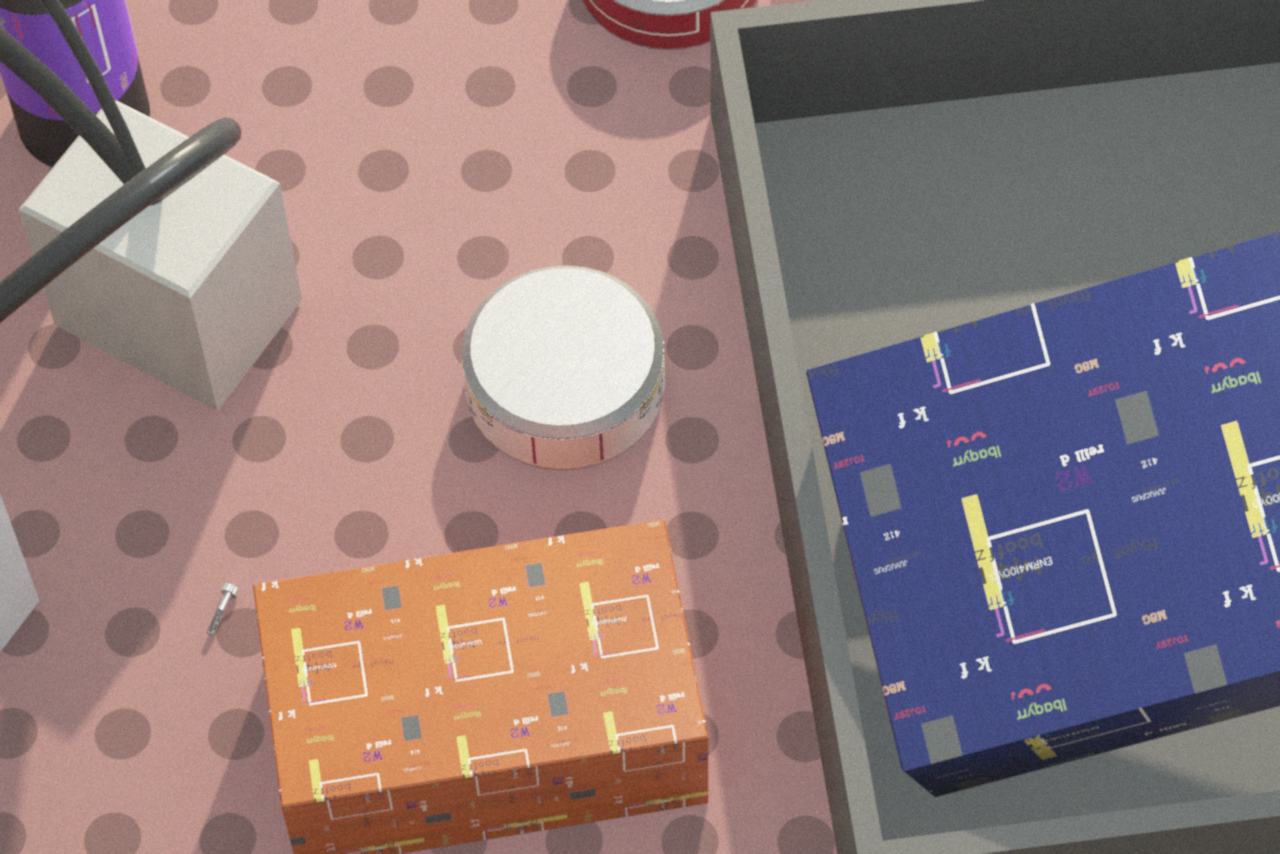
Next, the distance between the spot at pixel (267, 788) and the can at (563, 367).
0.7 feet
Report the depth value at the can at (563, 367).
4.7 feet
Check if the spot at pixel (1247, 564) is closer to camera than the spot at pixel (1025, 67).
yep
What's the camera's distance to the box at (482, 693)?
4.3 feet
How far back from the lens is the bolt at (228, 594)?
4.6 feet
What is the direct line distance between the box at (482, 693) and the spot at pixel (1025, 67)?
1.3 feet
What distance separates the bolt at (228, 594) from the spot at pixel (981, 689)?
1.1 feet
